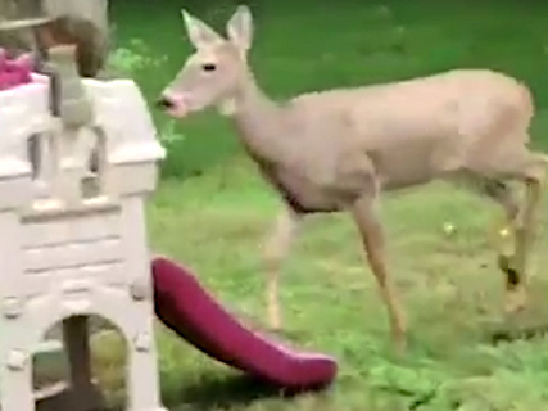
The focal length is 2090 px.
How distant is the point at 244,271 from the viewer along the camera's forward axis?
8.38 m

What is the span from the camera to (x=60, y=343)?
599 cm

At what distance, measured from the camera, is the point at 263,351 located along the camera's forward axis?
588cm

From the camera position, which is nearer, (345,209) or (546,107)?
(345,209)

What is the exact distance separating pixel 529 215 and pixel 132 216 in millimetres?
2202

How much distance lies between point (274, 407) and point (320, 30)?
13.9 meters

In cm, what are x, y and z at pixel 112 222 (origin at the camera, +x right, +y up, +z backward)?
(-42, -4, -541)

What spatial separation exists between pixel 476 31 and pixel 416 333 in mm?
12659

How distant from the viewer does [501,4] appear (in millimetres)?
20838

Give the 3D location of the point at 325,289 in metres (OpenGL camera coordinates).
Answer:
(0.19, -0.32, -7.89)

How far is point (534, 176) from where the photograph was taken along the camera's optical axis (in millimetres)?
7204

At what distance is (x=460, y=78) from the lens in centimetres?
713

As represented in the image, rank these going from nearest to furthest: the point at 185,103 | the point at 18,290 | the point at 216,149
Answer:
the point at 18,290 < the point at 185,103 < the point at 216,149

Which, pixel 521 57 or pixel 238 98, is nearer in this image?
pixel 238 98

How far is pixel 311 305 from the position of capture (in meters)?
7.53

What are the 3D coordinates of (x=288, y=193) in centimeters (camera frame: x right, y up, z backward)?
(5, 4, -674)

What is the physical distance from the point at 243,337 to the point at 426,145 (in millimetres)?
1310

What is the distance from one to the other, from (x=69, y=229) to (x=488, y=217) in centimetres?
440

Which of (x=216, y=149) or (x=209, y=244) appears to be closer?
(x=209, y=244)

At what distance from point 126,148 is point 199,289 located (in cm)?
52

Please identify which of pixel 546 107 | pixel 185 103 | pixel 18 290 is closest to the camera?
pixel 18 290

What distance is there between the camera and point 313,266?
27.8ft

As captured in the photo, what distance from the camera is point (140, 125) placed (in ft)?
17.8
